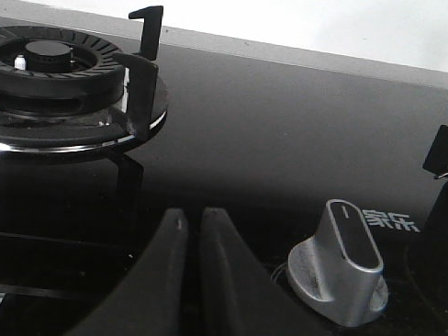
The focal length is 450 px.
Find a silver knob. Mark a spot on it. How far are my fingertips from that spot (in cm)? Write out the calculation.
Where the fingertips would meet: pixel (195, 241), depth ≈ 11.6 cm
Silver knob: pixel (343, 263), depth ≈ 16.9 cm
Ahead = object depth - fingertip depth = 16.9 - 11.6 = 5.3 cm
Right of the fingertips ≈ 5.5 cm
Down from the fingertips ≈ 2.3 cm
Straight-line distance = √(ahead² + right² + down²) = √(5.3² + 5.5² + 2.3²) = 8.0 cm
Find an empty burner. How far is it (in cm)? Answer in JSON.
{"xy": [41, 72], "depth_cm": 30.6}
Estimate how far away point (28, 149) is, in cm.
26.0
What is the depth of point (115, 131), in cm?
28.1
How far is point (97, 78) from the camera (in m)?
0.295
